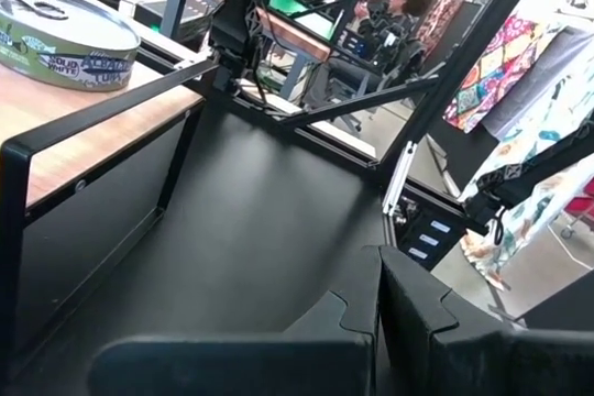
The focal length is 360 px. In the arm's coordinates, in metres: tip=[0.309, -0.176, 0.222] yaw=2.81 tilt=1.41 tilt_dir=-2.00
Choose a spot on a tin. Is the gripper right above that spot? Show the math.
Tin: pixel (55, 41)
Spot straight below the gripper: below the picture
Offset right in the picture ≈ -0.186 m
Offset up in the picture ≈ 0.148 m
Picture right, in the arm's axes = (cos(yaw), sin(yaw)) = (cos(2.81), sin(2.81)) = (-0.946, 0.326)
Picture up, in the arm's axes = (-sin(yaw), cos(yaw)) = (-0.326, -0.946)
Move = offset right × picture right + offset up × picture up = -0.186 × (-0.946, 0.326) + 0.148 × (-0.326, -0.946) = (0.128, -0.201) m
Target = tip + move = (0.309, -0.176) + (0.128, -0.201) = (0.437, -0.377) m
Length of the move = √(0.128² + (-0.201)²) = 0.238 m
Lined up (within 0.02 m)? 0.238 ≥ 0.02, so no
